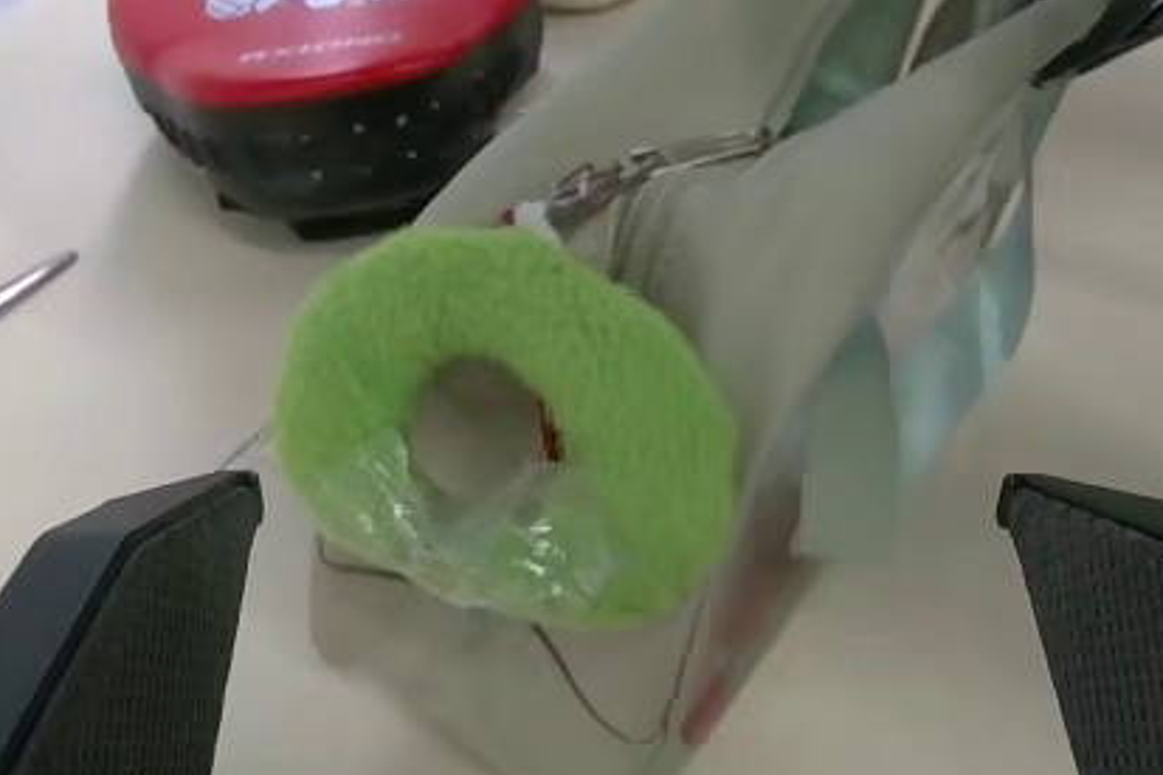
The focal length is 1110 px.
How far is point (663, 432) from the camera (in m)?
0.168
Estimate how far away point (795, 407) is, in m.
0.180
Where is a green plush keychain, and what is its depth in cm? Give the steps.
Pixel: (620, 528)
Endpoints: (297, 326), (731, 527)
Size in pixels = sqrt((731 - 297)^2 + (527 - 326)^2) = 478 px
Actual size ≈ 7.5 cm
Distance from the camera = focal length * actual size / size in pixels = 1110 * 7.5 / 478 = 17.4 cm
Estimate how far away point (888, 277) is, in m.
0.195
